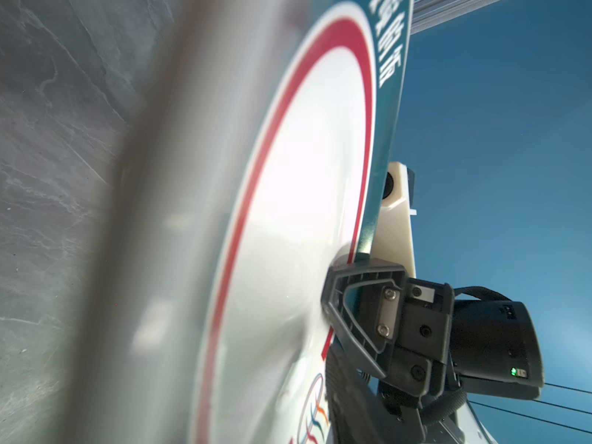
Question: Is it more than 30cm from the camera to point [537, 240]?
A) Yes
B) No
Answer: A

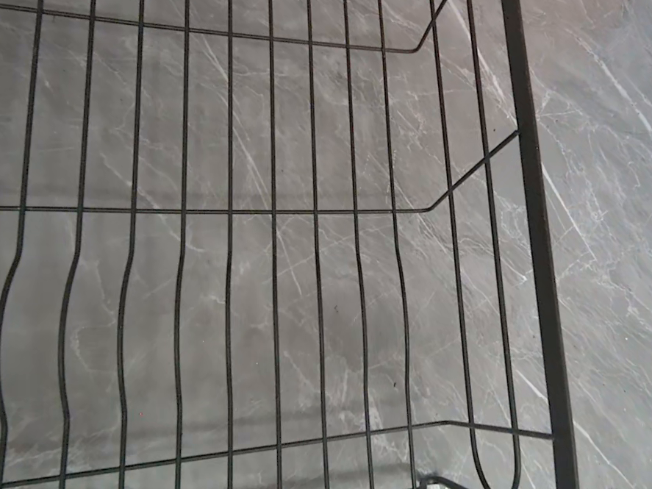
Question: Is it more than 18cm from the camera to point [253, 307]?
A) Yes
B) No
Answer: A

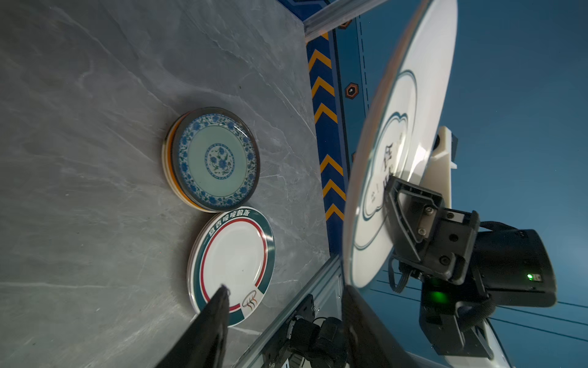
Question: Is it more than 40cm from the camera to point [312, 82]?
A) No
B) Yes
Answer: B

